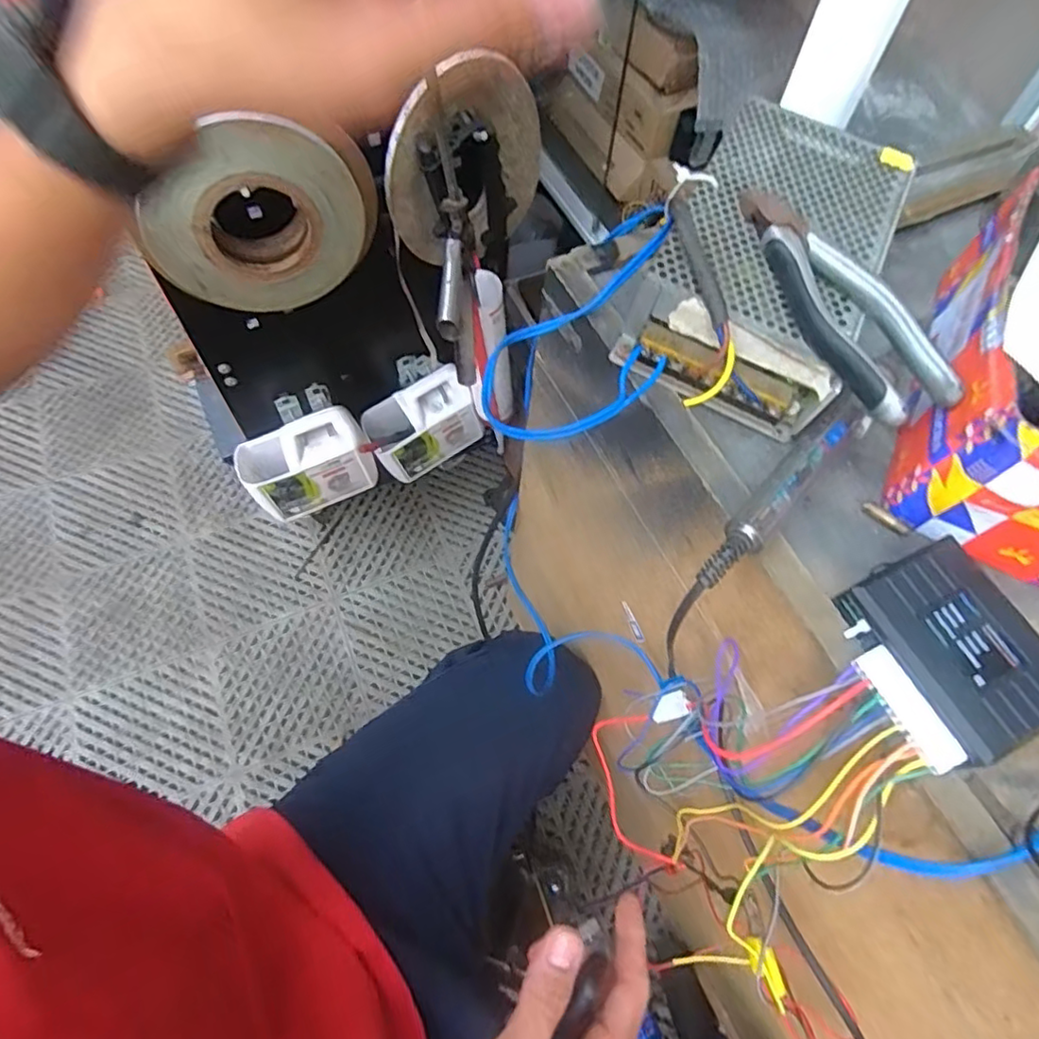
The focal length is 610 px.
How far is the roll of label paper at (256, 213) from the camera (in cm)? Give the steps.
Edges: (135, 213), (378, 213)
Actual size across the view ≈ 19.9 cm
Size in the image = 378 - 135 = 243 px
Distance = focal length · actual size / size in the image = 610 · 19.9 / 243 = 50.0 cm
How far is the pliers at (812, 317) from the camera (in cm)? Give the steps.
Edges: (748, 190), (940, 407)
Actual size across the view ≈ 14.6 cm
Size in the image = √((940 - 748)² + (407 - 190)²) = 290 px
Distance = focal length · actual size / size in the image = 610 · 14.6 / 290 = 30.7 cm
